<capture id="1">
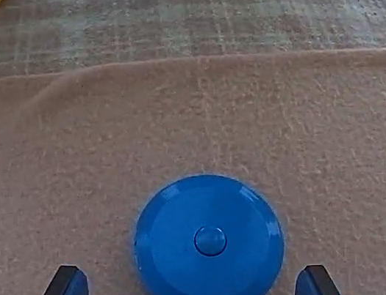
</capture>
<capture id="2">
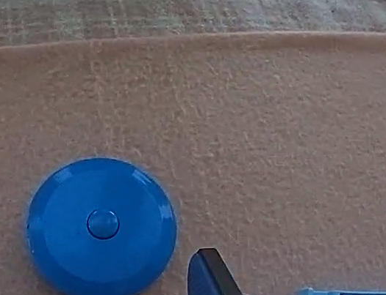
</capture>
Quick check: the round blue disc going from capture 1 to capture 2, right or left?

left

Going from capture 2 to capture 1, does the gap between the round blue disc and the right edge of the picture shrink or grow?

shrink

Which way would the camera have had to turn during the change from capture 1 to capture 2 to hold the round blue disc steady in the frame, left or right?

left

